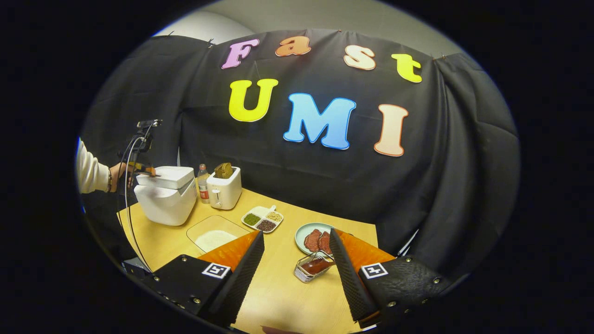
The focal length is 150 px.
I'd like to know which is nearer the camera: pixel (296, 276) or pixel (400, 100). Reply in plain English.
The nearer one is pixel (296, 276).
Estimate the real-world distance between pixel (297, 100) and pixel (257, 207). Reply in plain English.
They're about 616 mm apart.
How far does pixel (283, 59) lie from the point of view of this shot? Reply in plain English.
Around 605 mm.
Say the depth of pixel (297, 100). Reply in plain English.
Approximately 670 mm.
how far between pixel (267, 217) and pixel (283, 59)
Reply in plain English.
Around 934 mm, point to point.
